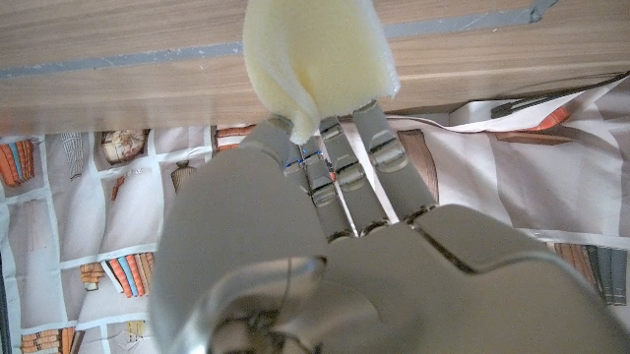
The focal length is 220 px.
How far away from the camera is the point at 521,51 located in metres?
0.237

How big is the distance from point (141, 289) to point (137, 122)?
15.14 inches

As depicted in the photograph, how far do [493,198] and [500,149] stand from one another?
0.082 metres

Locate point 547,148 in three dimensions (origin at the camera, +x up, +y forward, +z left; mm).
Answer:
(54, 382, -414)

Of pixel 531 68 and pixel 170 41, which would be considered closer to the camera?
pixel 170 41

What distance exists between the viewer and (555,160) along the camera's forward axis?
380mm

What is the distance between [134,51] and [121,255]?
537 mm

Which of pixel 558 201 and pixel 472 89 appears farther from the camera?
pixel 558 201

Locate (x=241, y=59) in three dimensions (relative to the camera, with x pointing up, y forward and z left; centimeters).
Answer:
(12.8, 24.8, 7.8)

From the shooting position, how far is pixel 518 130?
37.5cm

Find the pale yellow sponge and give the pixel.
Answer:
(317, 59)

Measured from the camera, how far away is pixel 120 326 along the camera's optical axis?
0.566 meters

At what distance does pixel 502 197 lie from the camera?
1.202 feet

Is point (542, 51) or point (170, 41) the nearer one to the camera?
point (170, 41)

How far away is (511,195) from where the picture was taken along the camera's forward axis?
367 millimetres

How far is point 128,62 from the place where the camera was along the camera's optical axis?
0.250m

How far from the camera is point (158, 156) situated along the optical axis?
0.541 metres

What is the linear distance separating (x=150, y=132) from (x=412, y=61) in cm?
59.1
